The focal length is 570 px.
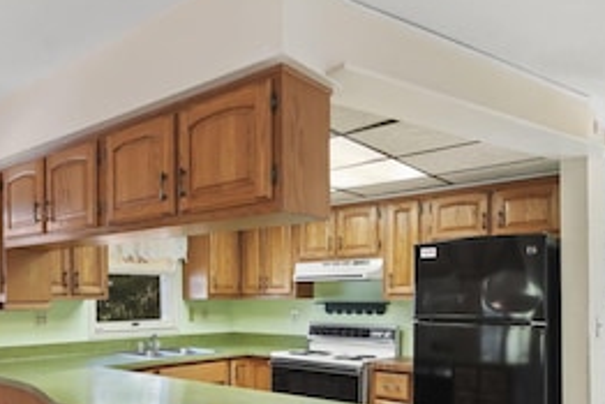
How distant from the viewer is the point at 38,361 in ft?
11.4

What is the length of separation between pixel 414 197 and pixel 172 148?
2.72 m

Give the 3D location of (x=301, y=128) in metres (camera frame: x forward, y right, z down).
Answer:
(2.13, -0.03, -0.24)

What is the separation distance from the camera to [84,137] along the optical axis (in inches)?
104

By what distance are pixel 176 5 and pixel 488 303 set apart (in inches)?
98.3

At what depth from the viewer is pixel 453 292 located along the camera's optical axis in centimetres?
380

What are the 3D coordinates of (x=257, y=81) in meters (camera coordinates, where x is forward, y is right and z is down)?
(2.10, -0.18, -0.40)

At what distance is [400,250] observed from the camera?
4637 mm

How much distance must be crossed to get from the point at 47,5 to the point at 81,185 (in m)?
0.83

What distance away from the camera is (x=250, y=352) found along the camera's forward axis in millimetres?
4818

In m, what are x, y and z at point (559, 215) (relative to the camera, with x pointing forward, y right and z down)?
(3.97, 1.46, 0.14)

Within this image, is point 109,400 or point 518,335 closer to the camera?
point 109,400

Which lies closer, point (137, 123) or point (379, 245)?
point (137, 123)

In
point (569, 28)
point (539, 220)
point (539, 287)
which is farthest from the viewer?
point (539, 220)

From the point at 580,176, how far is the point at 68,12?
9.12 ft

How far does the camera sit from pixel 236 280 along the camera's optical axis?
5.14 metres

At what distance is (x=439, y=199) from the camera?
457cm

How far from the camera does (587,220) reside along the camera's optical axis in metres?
3.55

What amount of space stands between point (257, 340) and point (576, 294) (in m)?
2.78

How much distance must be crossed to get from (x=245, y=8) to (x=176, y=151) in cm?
57

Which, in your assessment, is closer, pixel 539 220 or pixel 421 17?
pixel 421 17

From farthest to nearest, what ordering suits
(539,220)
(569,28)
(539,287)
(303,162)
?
1. (539,220)
2. (539,287)
3. (569,28)
4. (303,162)

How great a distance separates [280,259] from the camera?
5069 mm
